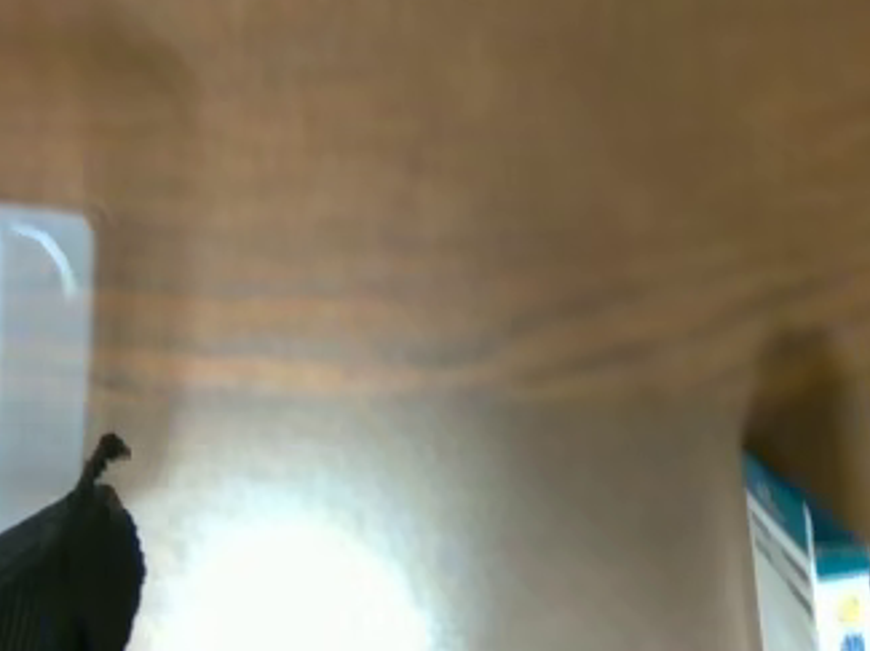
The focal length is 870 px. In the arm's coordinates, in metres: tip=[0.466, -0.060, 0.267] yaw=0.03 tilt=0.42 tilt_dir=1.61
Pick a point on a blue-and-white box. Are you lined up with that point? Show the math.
Blue-and-white box: at (817, 612)
Where the gripper would land: (510, 317)
Gap right in the picture ≈ 0.105 m
Gap up in the picture ≈ -0.093 m
Picture right, in the arm's axes = (cos(yaw), sin(yaw)) = (cos(0.03), sin(0.03)) = (1.000, 0.030)
Picture up, in the arm's axes = (-sin(yaw), cos(yaw)) = (-0.030, 1.000)
Move = gap right * picture right + gap up * picture up = 0.105 * (1.000, 0.030) + (-0.093) * (-0.030, 1.000) = (0.108, -0.090) m
New position = tip + move = (0.466, -0.060) + (0.108, -0.090) = (0.574, -0.150) m
Length of the move = sqrt(0.108^2 + (-0.090)^2) = 0.141 m
Lined up (within 0.02 m)? 0.141 >= 0.02, so no
